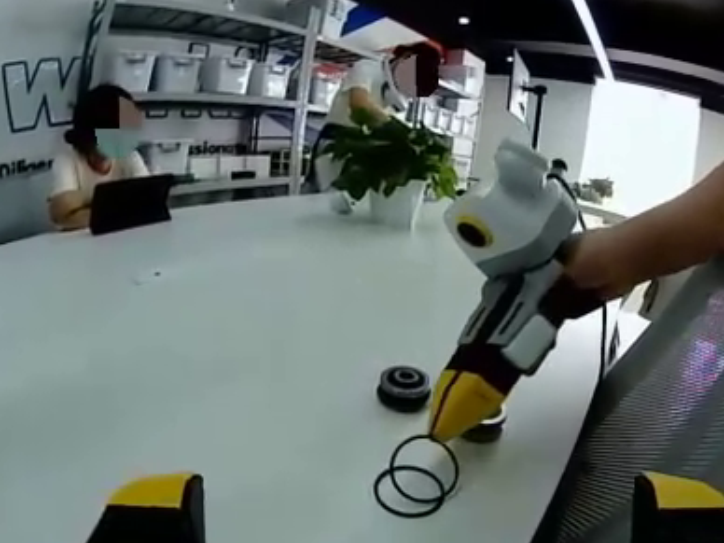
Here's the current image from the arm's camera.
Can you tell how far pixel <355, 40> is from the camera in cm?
356 cm

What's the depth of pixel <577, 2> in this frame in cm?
254 cm

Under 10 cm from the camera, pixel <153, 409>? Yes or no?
No

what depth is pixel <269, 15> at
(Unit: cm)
273 cm

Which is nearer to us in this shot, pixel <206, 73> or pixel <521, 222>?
Pixel <521, 222>

